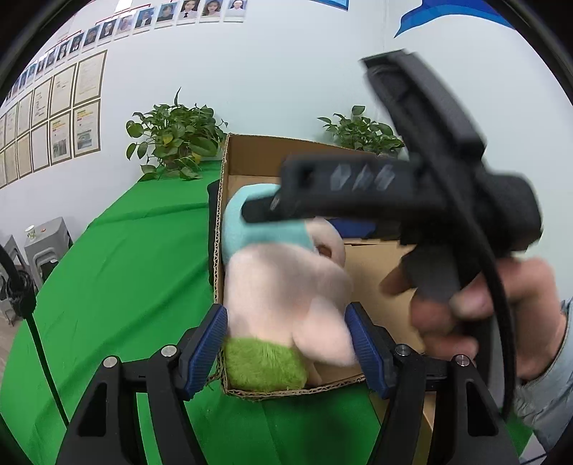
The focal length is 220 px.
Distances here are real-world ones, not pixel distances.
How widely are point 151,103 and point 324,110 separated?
823 millimetres

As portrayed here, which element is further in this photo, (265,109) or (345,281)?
(265,109)

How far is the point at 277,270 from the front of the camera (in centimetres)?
11.7

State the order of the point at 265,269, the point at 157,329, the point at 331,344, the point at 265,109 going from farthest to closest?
the point at 265,109 > the point at 157,329 > the point at 265,269 > the point at 331,344

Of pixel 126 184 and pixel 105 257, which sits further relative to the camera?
pixel 126 184

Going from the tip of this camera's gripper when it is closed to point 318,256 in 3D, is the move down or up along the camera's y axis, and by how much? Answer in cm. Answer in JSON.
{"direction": "up", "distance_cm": 3.0}

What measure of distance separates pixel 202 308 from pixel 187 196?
0.903 feet

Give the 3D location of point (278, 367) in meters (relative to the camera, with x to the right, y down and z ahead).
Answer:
(-0.004, 0.055, 0.092)

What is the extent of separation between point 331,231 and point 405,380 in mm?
109

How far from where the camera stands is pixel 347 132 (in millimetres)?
965

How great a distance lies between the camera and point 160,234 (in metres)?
0.262

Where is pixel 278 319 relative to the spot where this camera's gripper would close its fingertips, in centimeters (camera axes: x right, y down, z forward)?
(-0.4, 0.0, -2.7)

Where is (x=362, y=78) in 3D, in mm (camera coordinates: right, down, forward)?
(384, -862, 823)

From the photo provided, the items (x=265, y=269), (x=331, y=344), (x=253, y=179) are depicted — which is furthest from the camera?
(x=253, y=179)

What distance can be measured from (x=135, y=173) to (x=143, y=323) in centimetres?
103.9

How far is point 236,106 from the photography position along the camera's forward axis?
0.822m

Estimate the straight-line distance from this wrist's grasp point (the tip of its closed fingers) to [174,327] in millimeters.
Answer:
99

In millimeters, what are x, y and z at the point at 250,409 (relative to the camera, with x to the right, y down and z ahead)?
(-23, 104, 114)

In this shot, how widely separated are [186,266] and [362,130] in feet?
3.445

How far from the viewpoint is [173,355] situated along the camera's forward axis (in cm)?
6.6

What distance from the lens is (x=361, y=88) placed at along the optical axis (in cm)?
85.5

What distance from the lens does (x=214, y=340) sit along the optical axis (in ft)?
0.282

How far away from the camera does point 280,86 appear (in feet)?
2.636

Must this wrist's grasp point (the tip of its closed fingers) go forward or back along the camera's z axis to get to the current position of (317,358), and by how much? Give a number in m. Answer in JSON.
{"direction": "back", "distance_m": 0.036}

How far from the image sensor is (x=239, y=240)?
13.7cm

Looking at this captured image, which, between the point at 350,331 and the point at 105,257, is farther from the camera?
the point at 105,257
